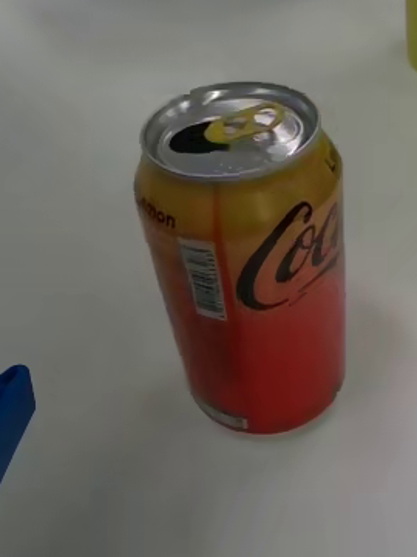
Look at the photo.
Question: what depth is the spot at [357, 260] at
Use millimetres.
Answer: 306 millimetres.

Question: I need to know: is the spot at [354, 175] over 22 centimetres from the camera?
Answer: Yes.

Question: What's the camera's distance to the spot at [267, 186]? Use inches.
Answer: 6.4 inches.

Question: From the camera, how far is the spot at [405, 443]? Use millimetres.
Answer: 233 millimetres.

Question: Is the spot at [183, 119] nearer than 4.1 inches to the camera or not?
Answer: No.

